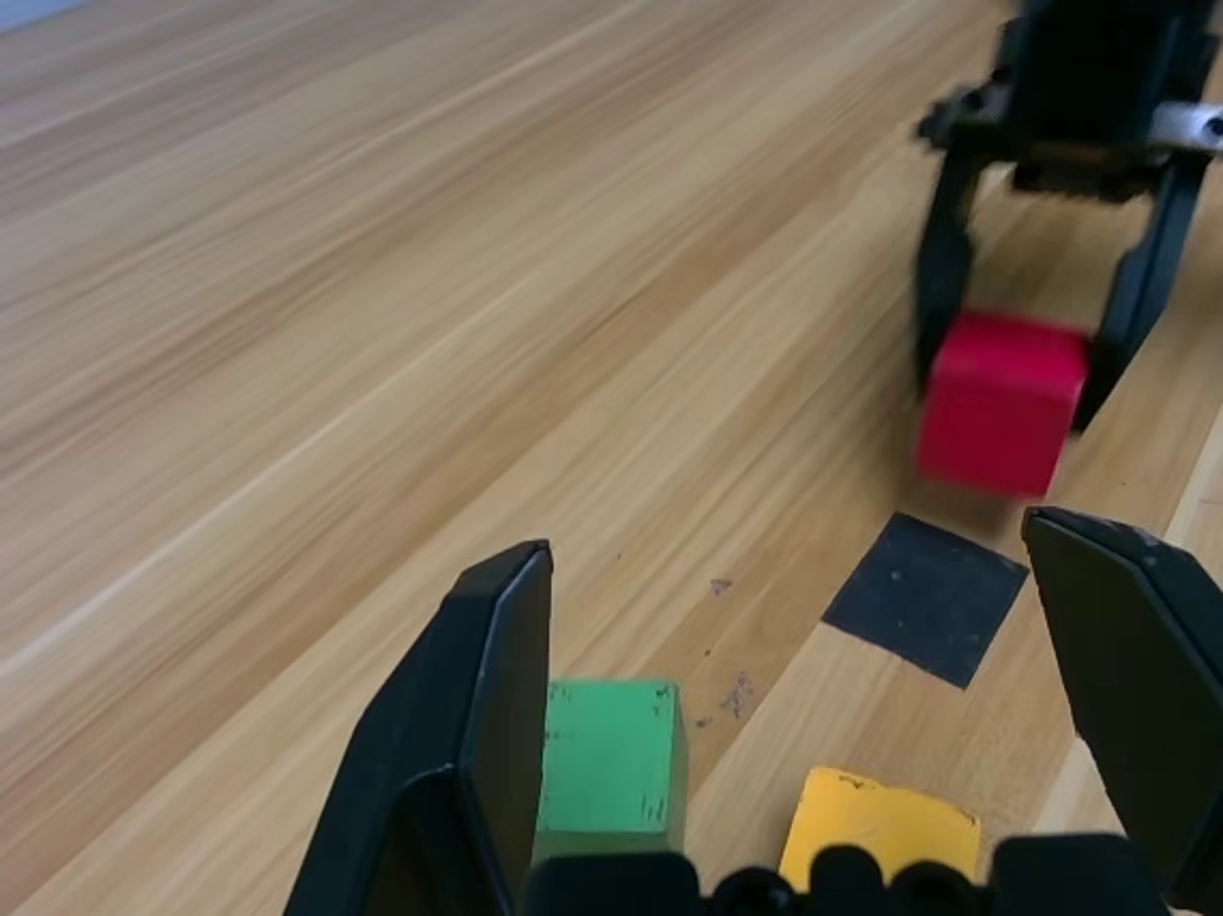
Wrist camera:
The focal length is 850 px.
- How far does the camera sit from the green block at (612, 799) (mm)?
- 191 mm.
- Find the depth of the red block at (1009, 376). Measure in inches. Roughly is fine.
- 9 in.
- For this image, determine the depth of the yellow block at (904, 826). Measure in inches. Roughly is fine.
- 7 in.
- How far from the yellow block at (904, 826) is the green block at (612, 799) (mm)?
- 65 mm.
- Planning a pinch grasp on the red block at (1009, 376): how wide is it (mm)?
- 40 mm.
